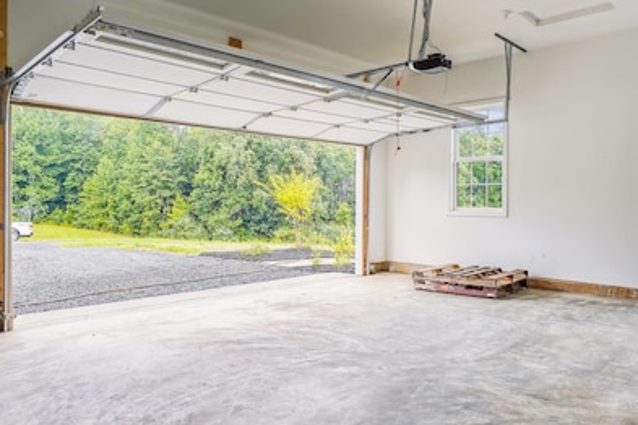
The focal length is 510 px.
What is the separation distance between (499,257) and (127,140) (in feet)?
38.3

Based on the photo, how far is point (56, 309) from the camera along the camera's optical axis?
6.35m

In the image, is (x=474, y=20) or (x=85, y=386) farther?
(x=474, y=20)

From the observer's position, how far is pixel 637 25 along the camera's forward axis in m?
6.34

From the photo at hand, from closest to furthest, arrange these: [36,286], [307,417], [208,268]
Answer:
[307,417] < [36,286] < [208,268]

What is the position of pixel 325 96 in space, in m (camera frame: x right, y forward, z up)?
(0.09, 5.82, 1.31)

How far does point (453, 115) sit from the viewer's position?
22.8ft

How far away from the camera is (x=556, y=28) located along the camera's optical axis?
6539 millimetres

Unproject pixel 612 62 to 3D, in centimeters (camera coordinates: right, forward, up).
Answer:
(400, 662, 204)

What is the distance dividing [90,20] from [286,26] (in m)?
3.52

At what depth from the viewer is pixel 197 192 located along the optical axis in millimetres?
15276

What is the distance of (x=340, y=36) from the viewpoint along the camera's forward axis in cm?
725

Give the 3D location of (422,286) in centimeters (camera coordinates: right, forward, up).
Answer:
(155, 737, -110)

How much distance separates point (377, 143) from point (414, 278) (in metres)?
2.93

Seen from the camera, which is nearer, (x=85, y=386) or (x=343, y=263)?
(x=85, y=386)

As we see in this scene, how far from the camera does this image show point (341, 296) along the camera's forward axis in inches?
272

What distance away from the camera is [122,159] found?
15228 millimetres

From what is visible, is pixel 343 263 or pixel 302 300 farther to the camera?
pixel 343 263

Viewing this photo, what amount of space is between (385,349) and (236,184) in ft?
38.5

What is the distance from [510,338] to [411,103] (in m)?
3.08

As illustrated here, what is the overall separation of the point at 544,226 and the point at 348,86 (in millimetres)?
3869

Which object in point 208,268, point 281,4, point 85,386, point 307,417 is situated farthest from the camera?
point 208,268

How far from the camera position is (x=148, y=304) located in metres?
6.45
